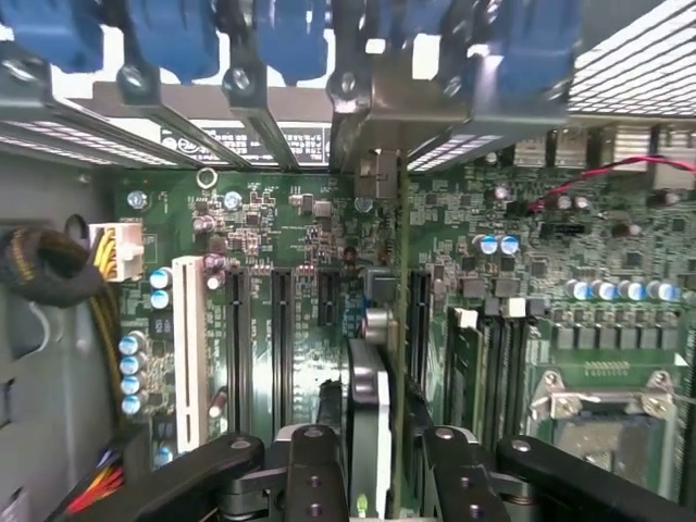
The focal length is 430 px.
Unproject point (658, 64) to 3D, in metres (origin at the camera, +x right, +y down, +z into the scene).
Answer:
(0.079, -0.051, 0.107)

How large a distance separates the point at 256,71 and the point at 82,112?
40 mm

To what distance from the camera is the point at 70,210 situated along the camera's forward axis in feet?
0.546

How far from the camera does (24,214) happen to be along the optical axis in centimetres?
14.2

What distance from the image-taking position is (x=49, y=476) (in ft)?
0.516

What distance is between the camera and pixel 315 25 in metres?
0.072

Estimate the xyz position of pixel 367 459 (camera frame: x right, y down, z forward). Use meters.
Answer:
(0.005, 0.052, 0.115)

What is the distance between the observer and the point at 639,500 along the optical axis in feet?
0.260

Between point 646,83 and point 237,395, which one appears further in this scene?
point 237,395

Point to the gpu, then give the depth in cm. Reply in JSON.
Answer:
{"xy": [369, 409], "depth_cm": 11.6}

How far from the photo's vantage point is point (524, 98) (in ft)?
0.275

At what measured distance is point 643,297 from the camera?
7.80 inches

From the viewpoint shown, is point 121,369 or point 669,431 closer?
point 121,369

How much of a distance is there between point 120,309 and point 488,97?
0.177 meters

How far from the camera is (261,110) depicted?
87mm

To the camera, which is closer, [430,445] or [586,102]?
[430,445]

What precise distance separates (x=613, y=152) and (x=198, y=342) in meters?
0.189

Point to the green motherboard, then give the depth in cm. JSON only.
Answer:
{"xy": [294, 271], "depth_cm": 19.4}

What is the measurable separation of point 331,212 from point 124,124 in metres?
0.103
